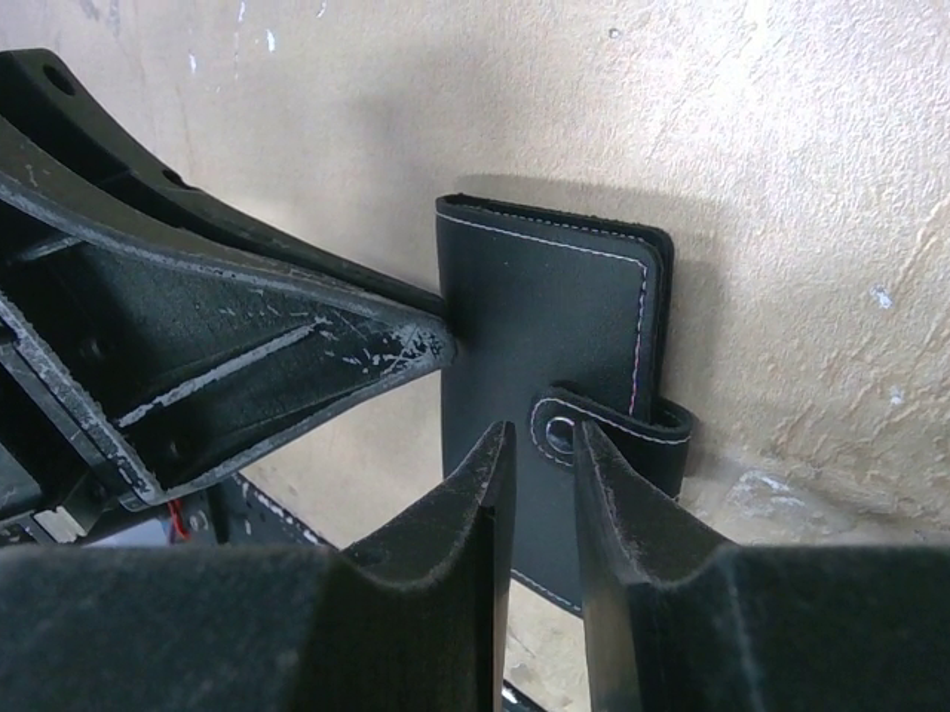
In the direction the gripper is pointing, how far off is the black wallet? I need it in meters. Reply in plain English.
For the fingertips to be even with the black wallet, the arm must advance 0.030 m.
